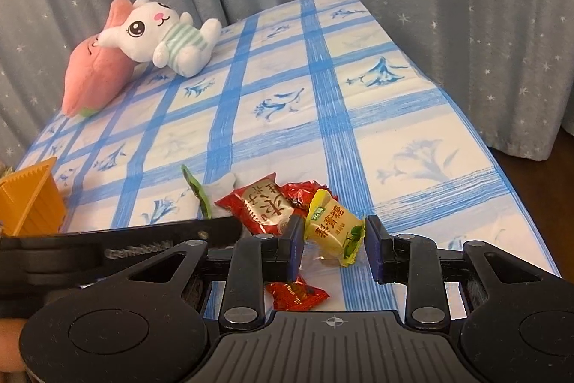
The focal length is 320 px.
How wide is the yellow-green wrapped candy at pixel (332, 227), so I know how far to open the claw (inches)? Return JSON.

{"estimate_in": 1.2}

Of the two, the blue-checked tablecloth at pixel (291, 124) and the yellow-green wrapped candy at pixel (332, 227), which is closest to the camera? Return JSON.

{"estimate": "yellow-green wrapped candy"}

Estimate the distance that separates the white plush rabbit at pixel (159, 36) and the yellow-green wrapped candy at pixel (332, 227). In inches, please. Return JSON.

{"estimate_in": 16.9}

